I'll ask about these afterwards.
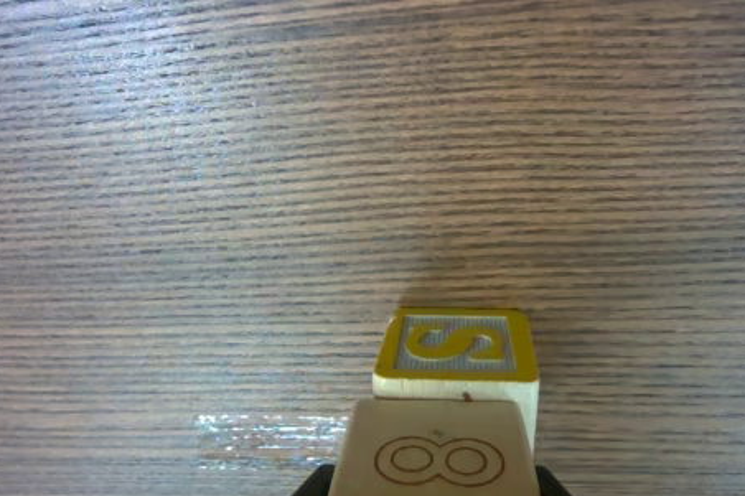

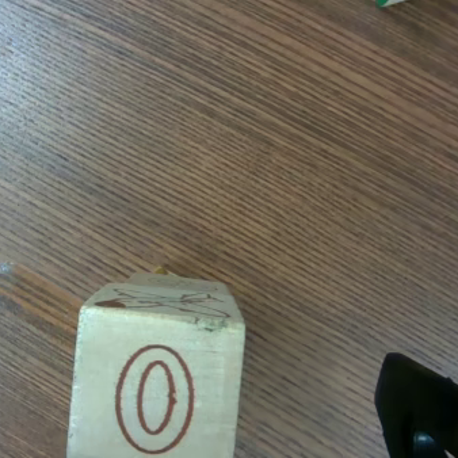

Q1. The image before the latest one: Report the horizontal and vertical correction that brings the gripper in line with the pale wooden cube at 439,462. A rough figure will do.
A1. 1 millimetre right; 14 millimetres up.

